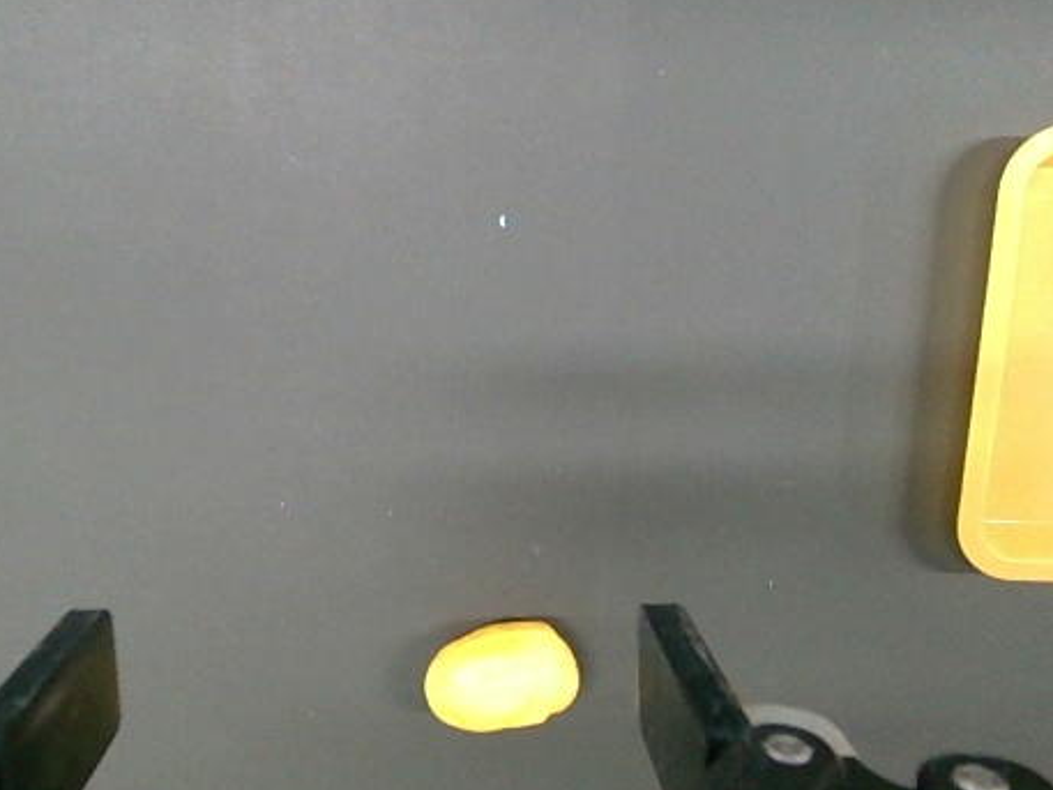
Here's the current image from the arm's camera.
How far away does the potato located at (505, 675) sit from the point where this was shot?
Looks like 51.7 centimeters.
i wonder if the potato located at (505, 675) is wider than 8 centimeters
Nope
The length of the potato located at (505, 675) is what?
Probably 9.3 centimeters.
